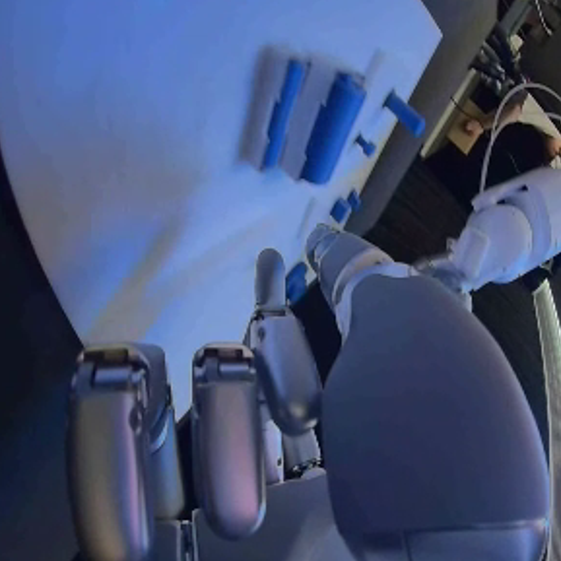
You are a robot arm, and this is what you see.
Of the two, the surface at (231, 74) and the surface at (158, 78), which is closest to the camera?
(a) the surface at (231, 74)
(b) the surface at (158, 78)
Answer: b
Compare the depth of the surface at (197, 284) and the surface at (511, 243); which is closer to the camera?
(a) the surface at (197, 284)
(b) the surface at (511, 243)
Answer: a
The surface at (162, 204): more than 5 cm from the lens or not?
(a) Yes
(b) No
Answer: a
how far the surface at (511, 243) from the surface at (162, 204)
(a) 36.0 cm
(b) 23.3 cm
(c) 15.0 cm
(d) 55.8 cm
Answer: a
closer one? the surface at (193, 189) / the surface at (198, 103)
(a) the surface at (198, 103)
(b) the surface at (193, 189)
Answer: a
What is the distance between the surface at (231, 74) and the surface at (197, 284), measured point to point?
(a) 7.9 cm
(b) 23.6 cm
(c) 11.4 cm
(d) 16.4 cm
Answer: c
